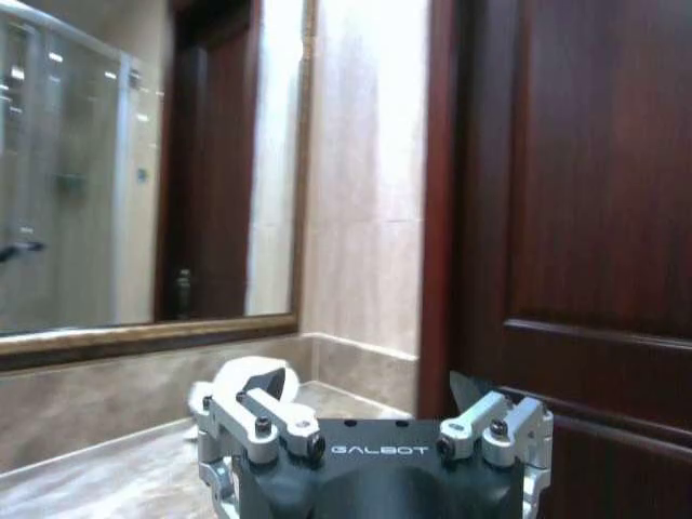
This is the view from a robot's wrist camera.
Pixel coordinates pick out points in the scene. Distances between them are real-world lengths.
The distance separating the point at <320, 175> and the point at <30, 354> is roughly 81.5 centimetres.
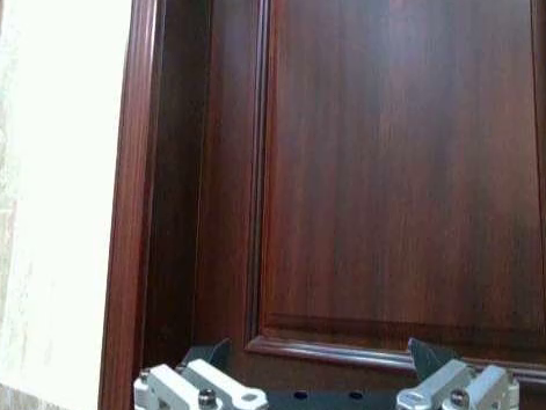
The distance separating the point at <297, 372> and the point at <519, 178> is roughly 33.6 centimetres.
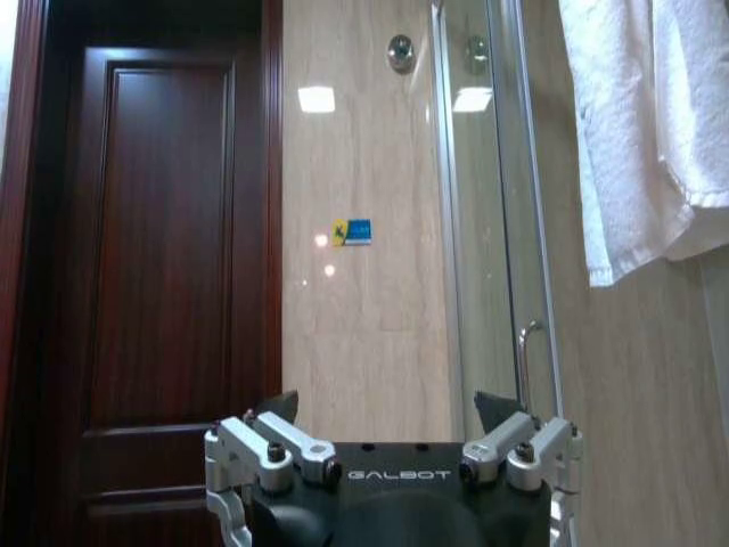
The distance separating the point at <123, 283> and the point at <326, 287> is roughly 65.7 centimetres.
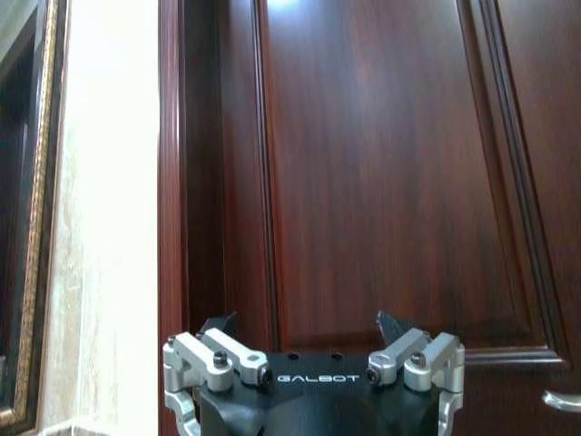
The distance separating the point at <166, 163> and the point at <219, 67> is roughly 25.0 centimetres.
